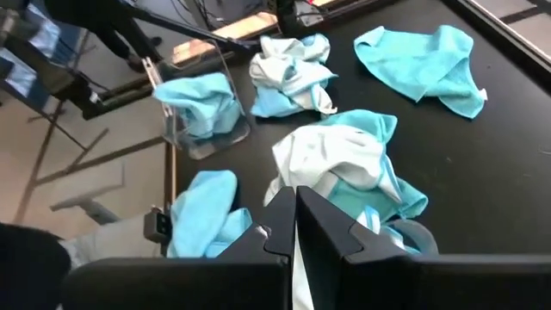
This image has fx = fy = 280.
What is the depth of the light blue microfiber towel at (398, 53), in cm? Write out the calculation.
Real span ≈ 23.6 cm
Edge pixels: (355, 40), (471, 75)
Apparent span = √((471 − 355)² + (75 − 40)²) = 121 px
Distance from the camera = focal length × real span ÷ apparent span = 280 × 23.6 ÷ 121 = 54.6 cm
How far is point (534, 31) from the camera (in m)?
1.523
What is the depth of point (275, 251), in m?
0.060
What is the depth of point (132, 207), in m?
1.679
